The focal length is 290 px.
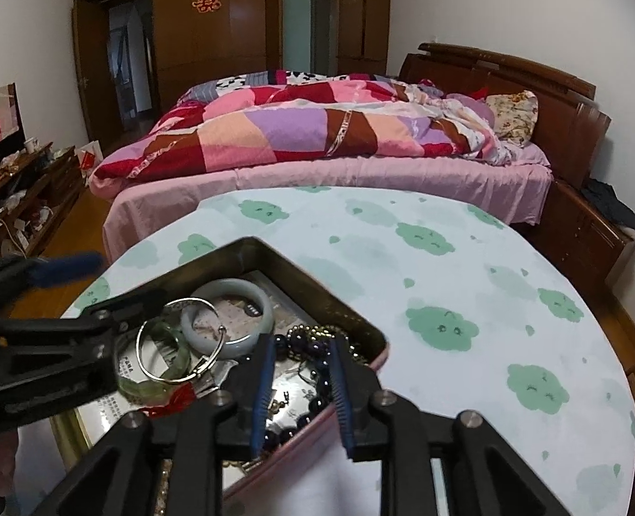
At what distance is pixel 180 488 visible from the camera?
0.039 metres

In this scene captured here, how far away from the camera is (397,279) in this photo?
0.264 meters

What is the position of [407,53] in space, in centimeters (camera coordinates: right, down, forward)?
(101.4, -221.1, 244.7)

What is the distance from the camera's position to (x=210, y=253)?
214mm

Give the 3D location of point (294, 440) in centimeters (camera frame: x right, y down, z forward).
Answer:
(-0.9, 8.3, 11.3)

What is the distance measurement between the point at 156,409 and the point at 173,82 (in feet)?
10.786

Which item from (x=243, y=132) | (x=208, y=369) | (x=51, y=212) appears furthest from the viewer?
(x=51, y=212)

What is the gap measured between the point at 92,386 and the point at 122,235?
2.697 ft

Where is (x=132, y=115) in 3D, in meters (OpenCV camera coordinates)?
(-2.761, -2.229, 3.367)

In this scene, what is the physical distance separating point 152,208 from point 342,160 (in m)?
0.589

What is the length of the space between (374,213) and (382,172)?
0.600 meters

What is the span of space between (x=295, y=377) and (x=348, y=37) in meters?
3.452

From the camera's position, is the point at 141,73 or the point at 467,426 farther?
the point at 141,73

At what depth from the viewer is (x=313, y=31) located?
2.922 meters

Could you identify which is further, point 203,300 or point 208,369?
point 203,300

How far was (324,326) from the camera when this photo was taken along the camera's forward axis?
0.694ft

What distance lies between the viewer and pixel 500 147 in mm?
1039

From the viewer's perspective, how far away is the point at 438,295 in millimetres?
249

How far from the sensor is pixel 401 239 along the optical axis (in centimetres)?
30.8

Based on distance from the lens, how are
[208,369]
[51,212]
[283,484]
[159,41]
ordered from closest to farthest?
[283,484] < [208,369] < [51,212] < [159,41]

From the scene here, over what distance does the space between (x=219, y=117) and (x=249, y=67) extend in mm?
2380

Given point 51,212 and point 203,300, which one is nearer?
point 203,300

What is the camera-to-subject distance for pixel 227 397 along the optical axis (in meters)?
0.072
